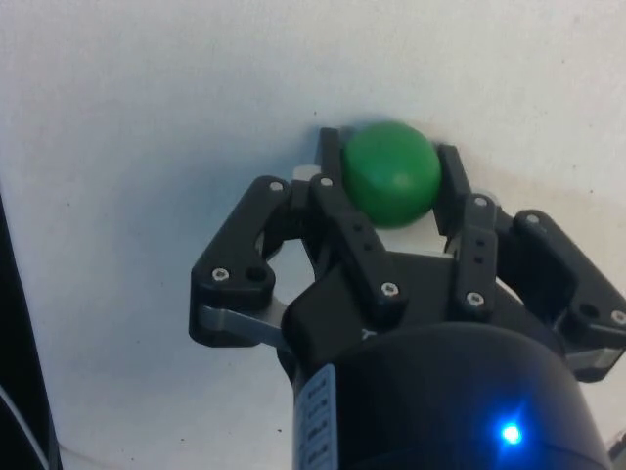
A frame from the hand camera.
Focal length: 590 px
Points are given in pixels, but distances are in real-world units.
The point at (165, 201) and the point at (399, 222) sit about 4.6 in from each other.
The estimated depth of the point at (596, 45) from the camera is 8.9 in.
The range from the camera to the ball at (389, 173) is 8.5 in.
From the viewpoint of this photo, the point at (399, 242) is 11.4 in away.
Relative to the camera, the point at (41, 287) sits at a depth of 12.8 in.
